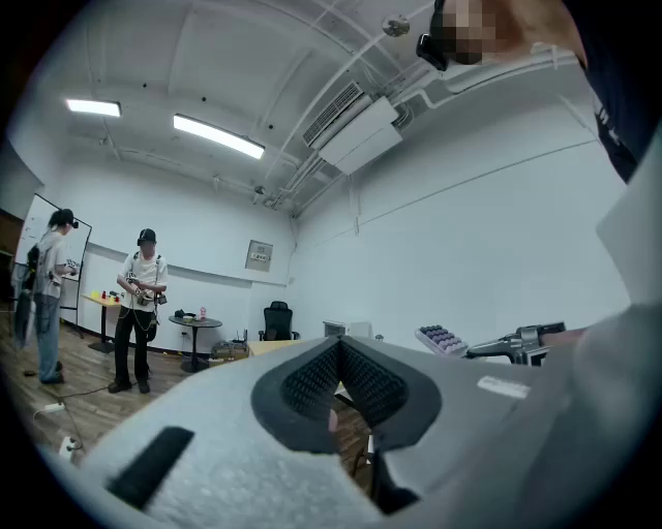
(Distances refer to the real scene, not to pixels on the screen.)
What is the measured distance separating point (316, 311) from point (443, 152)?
8.338 feet

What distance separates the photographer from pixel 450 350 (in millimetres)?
246

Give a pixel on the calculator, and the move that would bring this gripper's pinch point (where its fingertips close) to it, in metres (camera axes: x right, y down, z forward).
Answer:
[442, 339], offset (0.222, 0.110, 0.166)

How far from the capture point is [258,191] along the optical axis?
2332 millimetres

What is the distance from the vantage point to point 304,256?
288.9 cm

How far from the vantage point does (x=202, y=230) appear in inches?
88.31

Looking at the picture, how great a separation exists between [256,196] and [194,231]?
129.2cm

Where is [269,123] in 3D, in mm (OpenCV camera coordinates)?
(-912, -1967, 1652)

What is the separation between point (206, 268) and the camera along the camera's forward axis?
2.226 metres

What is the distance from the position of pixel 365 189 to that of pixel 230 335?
10.583 ft

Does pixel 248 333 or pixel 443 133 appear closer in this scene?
pixel 443 133

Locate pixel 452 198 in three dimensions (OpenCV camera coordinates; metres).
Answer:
(1.017, -0.559, 1.103)

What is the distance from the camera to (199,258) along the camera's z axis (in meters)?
2.167

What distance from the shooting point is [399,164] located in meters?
1.620

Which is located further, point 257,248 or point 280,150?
point 257,248

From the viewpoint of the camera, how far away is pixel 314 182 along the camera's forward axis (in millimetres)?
2652

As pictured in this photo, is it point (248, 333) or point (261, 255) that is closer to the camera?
point (248, 333)

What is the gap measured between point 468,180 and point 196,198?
3.910 meters
